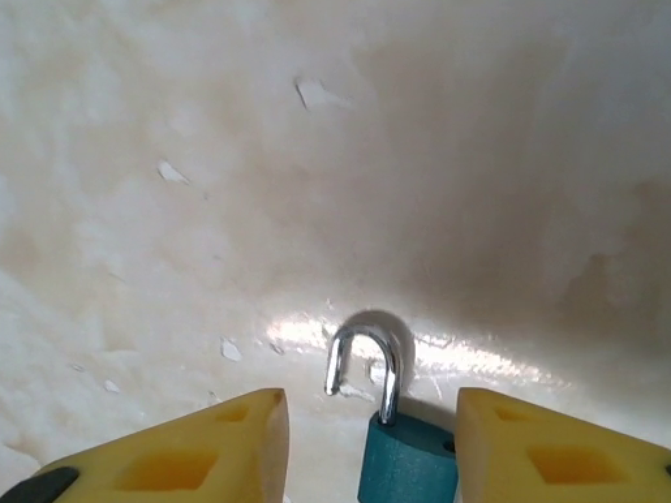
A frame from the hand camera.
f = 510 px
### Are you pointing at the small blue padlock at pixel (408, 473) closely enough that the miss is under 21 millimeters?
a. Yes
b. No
b

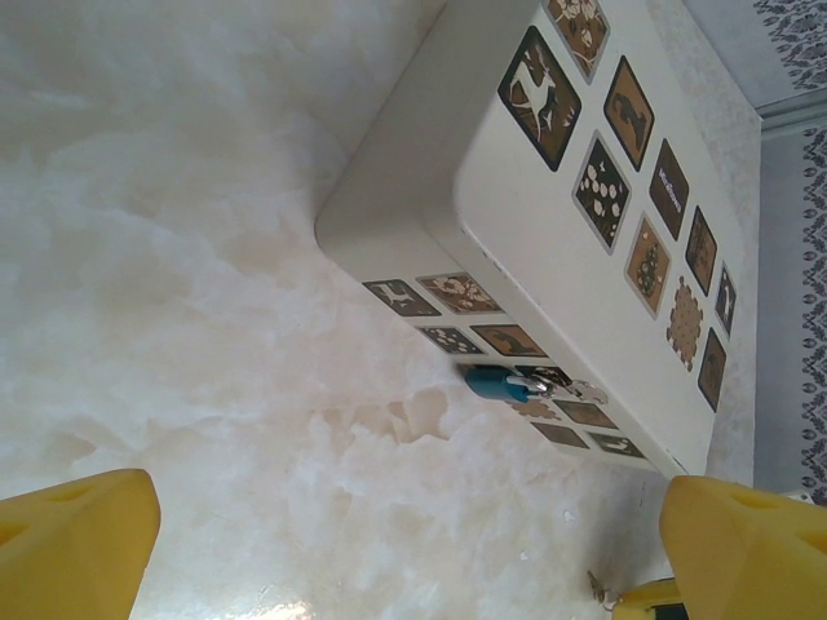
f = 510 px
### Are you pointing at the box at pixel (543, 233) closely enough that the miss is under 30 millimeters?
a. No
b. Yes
a

